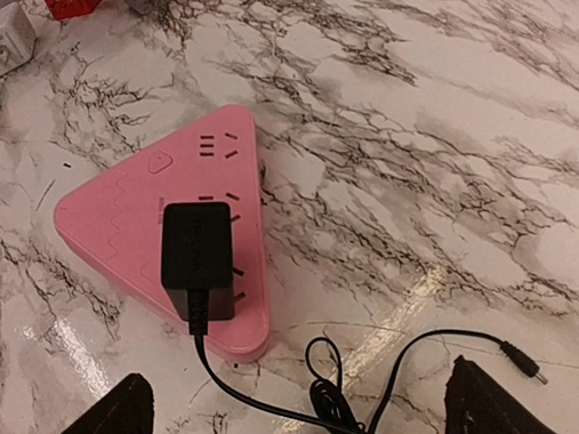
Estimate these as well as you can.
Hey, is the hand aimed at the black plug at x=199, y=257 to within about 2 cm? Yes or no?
No

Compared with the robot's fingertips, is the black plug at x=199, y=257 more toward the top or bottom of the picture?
Top

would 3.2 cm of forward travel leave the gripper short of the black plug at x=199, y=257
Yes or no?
Yes

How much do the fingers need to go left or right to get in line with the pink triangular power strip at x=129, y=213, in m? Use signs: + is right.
-0.085

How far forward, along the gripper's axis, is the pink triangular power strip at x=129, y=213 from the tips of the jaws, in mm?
111

